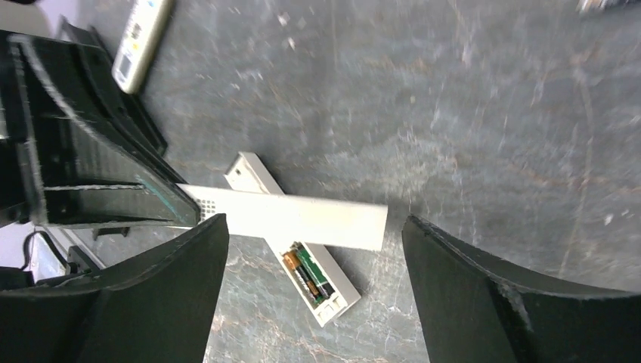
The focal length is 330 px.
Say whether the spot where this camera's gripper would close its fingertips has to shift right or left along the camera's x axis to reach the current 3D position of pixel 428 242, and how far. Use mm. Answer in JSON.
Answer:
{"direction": "right", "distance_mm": 40}

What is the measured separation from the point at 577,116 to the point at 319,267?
17.3 cm

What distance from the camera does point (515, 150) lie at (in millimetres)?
180

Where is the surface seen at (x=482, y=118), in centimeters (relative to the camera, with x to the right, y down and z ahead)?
(9.6, -3.8, 19.0)

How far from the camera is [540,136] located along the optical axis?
174mm

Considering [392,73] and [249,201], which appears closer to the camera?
[249,201]

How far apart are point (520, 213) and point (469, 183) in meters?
0.031

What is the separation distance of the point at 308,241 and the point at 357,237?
30mm

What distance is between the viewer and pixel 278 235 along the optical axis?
0.200 m

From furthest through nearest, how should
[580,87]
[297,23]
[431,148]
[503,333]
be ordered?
1. [297,23]
2. [431,148]
3. [580,87]
4. [503,333]

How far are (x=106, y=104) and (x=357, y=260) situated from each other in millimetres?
189

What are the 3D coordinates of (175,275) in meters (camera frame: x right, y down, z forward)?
(-0.041, 0.027, 0.094)

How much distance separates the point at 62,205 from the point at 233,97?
6.96 inches

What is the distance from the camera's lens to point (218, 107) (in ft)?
1.086

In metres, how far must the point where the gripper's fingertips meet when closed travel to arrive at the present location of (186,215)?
0.089

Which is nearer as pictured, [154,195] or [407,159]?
[154,195]

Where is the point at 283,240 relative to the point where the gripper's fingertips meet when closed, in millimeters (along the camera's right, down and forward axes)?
(-26, 27, 98)

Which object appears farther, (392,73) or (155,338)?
(392,73)

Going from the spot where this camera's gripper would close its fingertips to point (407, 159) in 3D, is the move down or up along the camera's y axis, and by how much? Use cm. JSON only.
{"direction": "up", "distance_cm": 3.2}

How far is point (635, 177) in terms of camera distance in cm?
15.2

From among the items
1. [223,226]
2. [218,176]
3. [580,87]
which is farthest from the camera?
[218,176]

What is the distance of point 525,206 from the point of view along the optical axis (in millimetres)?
177

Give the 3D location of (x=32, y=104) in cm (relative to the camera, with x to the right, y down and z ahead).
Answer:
(-14.3, -3.9, 16.1)

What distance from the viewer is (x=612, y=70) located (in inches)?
6.20

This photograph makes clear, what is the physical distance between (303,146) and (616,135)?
191mm

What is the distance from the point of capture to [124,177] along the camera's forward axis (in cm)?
18.5

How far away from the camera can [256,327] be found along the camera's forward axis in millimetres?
294
